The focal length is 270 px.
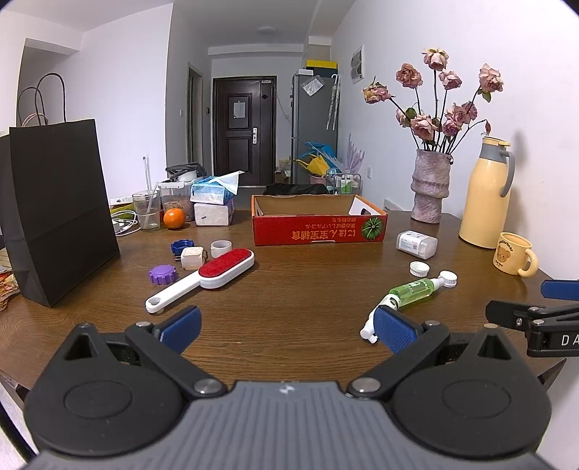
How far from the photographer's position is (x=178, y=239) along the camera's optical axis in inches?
26.04

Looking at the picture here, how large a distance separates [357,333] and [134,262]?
480 millimetres

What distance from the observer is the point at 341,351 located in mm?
323

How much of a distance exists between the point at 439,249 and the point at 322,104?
116.27 inches

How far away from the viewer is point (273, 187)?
1905 millimetres

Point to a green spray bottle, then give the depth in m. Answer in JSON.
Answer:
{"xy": [413, 291], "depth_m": 0.400}

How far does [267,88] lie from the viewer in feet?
14.581

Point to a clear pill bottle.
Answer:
(416, 244)

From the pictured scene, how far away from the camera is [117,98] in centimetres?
234.2

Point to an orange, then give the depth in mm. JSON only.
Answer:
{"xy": [174, 219], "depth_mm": 712}

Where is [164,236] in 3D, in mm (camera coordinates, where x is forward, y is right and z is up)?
(681, -336, 12)

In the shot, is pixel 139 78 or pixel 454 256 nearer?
pixel 454 256

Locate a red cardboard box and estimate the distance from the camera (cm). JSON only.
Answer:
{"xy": [318, 230], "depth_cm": 63.1}

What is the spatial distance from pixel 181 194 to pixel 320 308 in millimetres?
560

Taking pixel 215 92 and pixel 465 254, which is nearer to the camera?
pixel 465 254

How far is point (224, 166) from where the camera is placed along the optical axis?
4.931 m

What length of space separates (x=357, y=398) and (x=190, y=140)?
4.219 meters

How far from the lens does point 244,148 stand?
4839 millimetres

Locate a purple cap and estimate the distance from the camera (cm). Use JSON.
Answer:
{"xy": [163, 275], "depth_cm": 45.5}

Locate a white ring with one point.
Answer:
(221, 248)

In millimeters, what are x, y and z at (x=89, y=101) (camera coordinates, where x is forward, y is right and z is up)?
(2288, -2420, 1692)

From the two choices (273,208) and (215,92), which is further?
(215,92)

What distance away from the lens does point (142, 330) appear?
0.280ft
